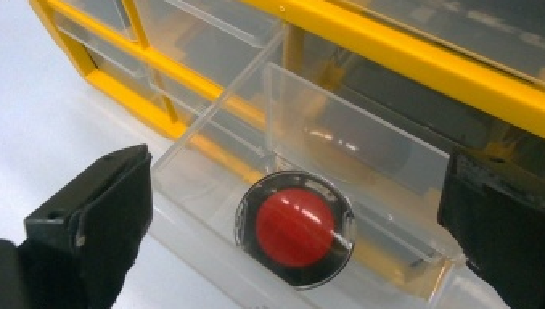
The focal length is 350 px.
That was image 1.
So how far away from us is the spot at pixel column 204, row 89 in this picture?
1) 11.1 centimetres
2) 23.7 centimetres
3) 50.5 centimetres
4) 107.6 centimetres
2
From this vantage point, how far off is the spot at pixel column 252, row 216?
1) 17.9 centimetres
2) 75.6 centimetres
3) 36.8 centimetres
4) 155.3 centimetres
1
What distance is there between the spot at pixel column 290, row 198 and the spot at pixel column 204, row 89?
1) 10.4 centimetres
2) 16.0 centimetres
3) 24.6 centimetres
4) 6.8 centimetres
1
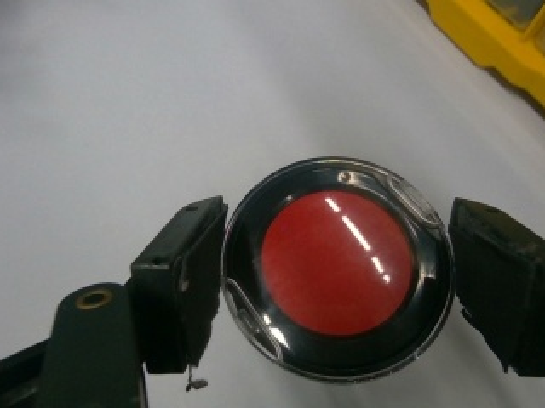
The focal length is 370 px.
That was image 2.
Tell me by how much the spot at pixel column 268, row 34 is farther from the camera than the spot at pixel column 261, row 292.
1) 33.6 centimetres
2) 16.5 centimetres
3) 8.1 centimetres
2
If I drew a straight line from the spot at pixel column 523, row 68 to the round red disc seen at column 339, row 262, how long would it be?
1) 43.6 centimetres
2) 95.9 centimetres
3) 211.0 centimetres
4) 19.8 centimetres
4
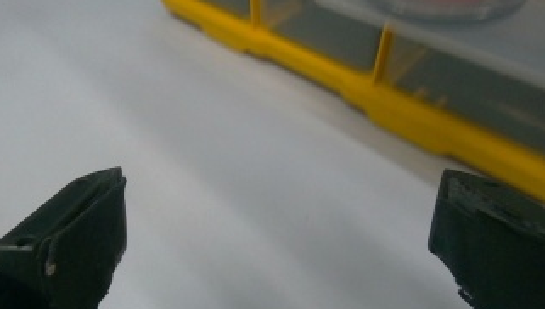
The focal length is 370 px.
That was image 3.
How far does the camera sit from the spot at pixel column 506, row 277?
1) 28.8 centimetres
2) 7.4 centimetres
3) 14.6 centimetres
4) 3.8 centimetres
2
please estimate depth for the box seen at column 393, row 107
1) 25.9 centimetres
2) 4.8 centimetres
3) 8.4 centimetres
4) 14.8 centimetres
1
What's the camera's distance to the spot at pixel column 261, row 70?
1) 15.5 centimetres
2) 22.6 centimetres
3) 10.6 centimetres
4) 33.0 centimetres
4
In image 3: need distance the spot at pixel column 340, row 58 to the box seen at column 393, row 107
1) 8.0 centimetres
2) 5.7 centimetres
2
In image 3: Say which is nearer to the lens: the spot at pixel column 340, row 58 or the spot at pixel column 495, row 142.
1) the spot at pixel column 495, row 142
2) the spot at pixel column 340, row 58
1
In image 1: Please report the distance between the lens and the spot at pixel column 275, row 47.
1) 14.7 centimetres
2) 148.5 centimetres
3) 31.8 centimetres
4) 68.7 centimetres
1
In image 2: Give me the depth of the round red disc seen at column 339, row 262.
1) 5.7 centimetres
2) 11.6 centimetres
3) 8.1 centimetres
3
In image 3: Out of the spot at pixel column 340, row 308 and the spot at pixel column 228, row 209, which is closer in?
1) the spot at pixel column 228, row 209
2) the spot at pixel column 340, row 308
2
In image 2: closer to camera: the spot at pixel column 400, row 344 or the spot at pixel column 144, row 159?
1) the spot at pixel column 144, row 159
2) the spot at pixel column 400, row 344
2
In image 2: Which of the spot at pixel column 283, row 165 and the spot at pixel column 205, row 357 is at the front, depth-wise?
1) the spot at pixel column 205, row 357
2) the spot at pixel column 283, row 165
1
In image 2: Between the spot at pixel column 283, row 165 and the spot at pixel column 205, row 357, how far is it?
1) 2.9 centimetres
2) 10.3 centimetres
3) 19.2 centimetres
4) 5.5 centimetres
2
